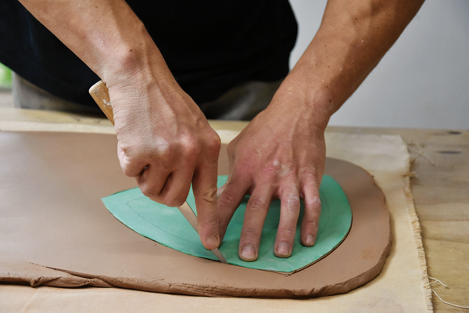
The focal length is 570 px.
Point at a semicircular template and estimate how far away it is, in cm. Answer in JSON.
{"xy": [189, 239], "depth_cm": 61.7}
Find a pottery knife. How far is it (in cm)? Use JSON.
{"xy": [108, 110], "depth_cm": 53.7}
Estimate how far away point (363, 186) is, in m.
0.753
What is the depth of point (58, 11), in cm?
53.5
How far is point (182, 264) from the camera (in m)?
0.574
